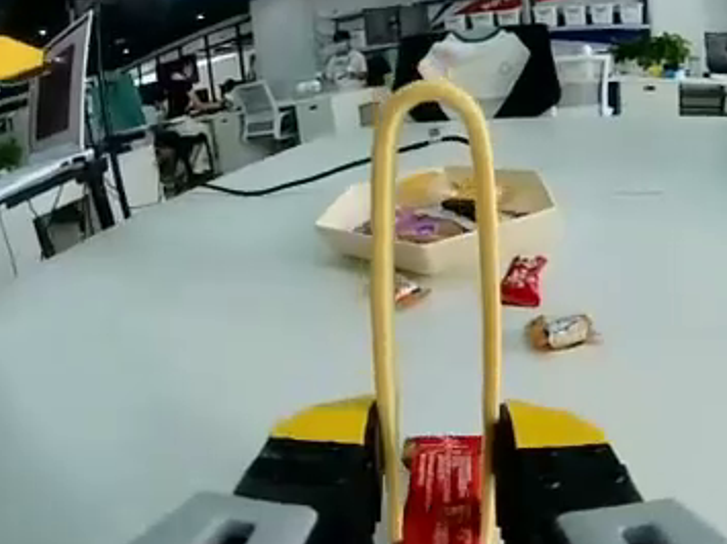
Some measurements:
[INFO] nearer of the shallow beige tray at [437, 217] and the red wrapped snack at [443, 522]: The red wrapped snack.
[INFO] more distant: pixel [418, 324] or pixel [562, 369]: Pixel [418, 324].
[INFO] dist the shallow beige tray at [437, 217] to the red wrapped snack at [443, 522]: 26.9 cm.
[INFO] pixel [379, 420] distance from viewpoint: 10.2 cm.
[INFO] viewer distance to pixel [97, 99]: 151.8 cm.
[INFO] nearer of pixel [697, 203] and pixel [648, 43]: Pixel [697, 203].
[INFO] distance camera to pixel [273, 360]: 25.3 cm.
